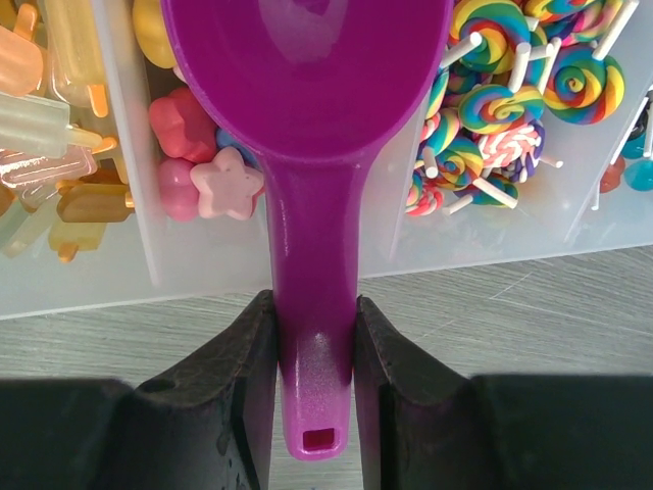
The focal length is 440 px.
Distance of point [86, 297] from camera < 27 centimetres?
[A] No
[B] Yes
B
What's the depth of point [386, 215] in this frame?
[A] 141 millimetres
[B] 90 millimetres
A
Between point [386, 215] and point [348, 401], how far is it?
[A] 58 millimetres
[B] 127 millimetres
A
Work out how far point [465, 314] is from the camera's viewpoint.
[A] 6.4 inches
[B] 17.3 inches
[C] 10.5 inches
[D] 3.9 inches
C
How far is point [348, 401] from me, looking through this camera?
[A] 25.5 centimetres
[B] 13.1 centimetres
B
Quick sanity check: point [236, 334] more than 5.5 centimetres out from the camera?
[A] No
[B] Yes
B
